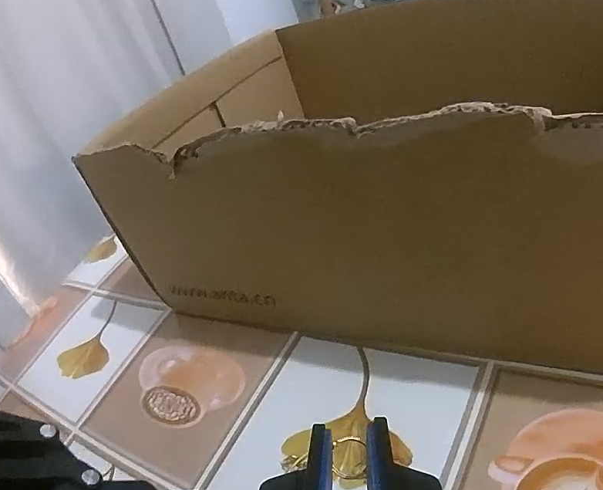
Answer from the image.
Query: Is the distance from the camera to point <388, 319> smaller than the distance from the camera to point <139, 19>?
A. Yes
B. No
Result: A
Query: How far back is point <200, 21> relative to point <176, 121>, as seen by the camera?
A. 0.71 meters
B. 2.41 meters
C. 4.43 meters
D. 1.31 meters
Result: D
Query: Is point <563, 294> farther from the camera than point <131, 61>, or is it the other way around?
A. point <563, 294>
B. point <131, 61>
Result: B
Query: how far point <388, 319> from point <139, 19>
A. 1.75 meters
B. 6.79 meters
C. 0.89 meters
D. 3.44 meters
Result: A
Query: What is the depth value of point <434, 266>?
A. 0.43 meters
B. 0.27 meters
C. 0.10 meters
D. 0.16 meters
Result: D
